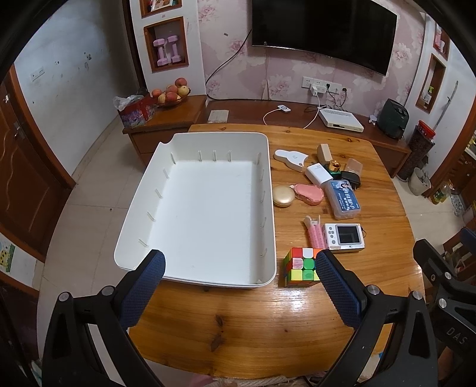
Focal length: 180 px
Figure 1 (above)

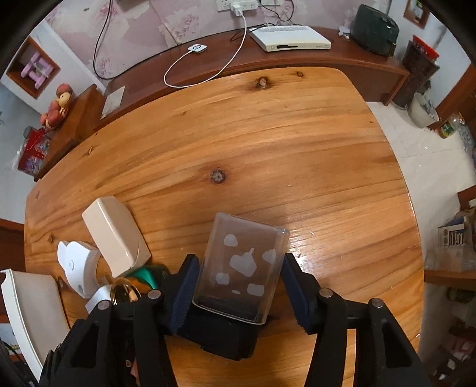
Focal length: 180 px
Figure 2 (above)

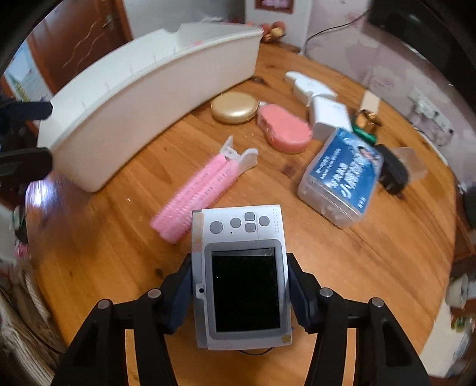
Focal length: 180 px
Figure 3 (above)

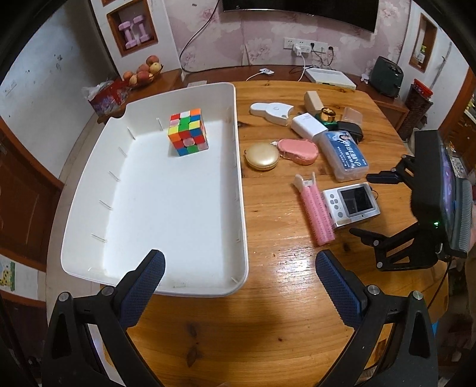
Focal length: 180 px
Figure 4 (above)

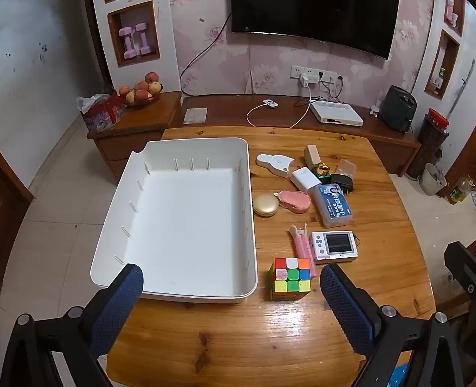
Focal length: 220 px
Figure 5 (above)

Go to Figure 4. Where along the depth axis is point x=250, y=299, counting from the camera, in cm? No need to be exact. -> 20 centimeters.
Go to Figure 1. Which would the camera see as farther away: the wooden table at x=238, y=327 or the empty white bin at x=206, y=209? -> The empty white bin.
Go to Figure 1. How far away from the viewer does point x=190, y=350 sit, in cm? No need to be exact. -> 22 centimeters.
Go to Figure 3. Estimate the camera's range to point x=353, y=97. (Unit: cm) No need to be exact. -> 22 centimeters.
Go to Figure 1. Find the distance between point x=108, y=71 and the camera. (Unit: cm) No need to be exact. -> 141 centimeters.
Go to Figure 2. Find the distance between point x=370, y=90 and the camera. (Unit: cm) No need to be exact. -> 71 centimeters.
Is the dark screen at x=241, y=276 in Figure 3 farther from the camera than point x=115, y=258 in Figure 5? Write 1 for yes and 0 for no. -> 0
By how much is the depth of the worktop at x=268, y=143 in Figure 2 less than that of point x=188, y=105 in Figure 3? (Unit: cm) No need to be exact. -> 5 centimeters.
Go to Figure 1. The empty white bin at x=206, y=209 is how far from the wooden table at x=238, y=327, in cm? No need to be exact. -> 24 centimeters.
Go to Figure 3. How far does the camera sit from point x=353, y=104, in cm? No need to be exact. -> 22 centimeters.
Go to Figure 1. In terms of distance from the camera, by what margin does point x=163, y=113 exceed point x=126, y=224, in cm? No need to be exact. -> 72 centimeters.
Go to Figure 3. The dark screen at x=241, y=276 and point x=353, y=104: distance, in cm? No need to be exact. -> 30 centimeters.
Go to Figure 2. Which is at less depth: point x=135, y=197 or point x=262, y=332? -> Point x=262, y=332.
